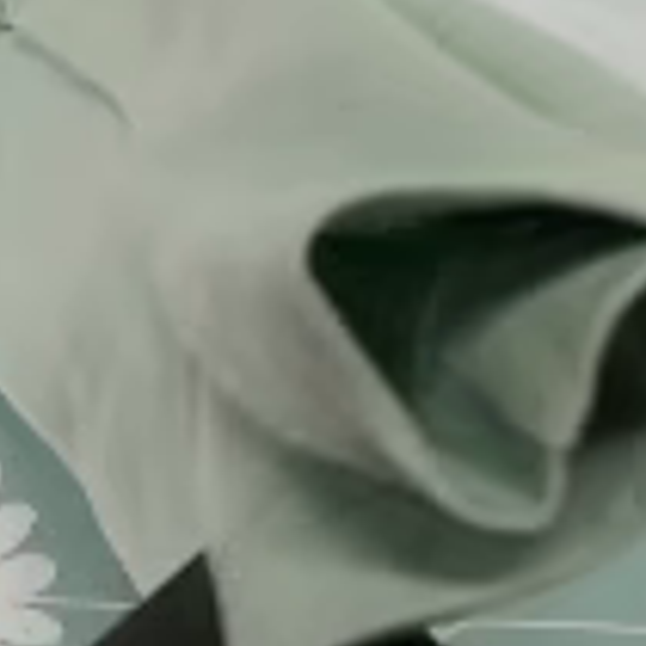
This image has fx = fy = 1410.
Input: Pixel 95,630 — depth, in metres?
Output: 0.466
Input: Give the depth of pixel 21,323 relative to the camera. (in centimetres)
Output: 42.1
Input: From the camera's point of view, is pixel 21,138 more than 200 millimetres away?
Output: yep
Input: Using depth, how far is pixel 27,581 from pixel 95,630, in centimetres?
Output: 2.9
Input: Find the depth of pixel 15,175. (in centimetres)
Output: 42.3
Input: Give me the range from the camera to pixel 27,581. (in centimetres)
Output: 47.2
